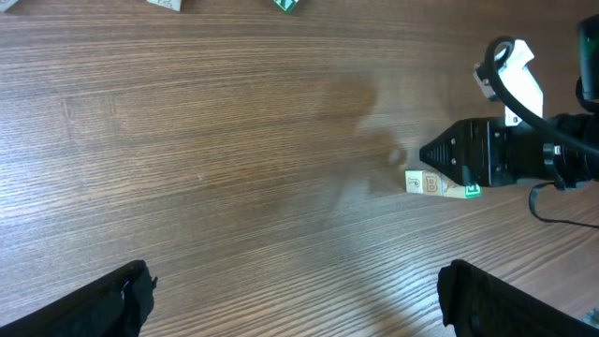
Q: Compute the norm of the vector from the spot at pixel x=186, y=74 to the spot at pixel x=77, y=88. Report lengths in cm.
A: 9.6 cm
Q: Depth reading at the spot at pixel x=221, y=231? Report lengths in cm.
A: 32.0 cm
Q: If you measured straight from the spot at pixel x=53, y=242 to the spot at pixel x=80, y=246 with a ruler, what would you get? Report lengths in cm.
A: 2.0 cm
